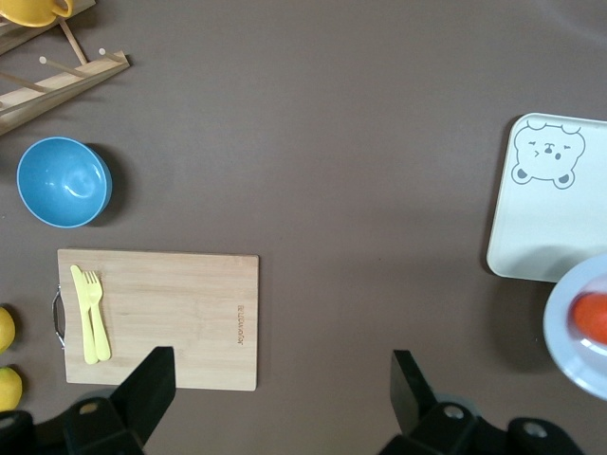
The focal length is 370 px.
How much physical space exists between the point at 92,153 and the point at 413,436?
58.2cm

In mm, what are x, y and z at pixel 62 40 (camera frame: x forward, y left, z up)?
(561, 376, 295)

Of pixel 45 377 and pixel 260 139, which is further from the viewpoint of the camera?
pixel 45 377

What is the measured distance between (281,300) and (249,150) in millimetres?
253

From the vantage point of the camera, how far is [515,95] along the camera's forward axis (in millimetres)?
576

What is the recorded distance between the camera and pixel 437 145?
58.7 centimetres

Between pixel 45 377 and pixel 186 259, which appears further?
pixel 45 377

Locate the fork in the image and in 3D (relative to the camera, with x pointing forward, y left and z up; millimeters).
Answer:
[96,315], at (610, 351, -140)

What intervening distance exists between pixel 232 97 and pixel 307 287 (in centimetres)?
33.1

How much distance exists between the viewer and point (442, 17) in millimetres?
559

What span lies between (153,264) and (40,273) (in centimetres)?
20.0

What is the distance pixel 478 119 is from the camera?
58.1 cm

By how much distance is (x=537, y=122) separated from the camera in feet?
1.90

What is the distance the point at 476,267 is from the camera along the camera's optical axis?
0.62 m

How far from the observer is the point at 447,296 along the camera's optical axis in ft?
2.04

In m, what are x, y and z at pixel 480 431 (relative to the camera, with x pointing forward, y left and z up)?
(0.101, -0.048, -0.055)

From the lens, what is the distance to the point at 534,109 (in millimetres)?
579
